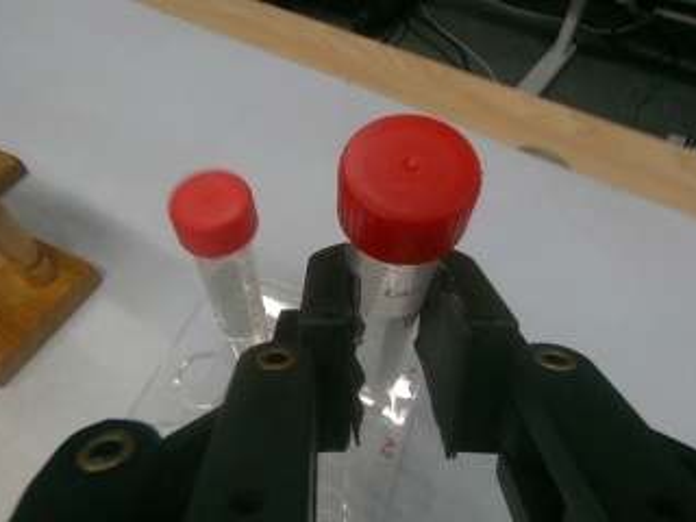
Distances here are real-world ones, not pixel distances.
- point-to-point distance the spot at pixel (527, 412)–the spot at pixel (151, 33): 44.4 cm
- camera-to-spot at pixel (151, 33) distance: 40.1 cm
- farther from viewpoint the spot at pixel (527, 412) vs the spot at pixel (488, 133): the spot at pixel (488, 133)
- extra camera distance the spot at pixel (399, 451) compared to the spot at pixel (235, 270): 7.5 cm
- sensor-to-spot at pixel (166, 98) distance: 34.7 cm
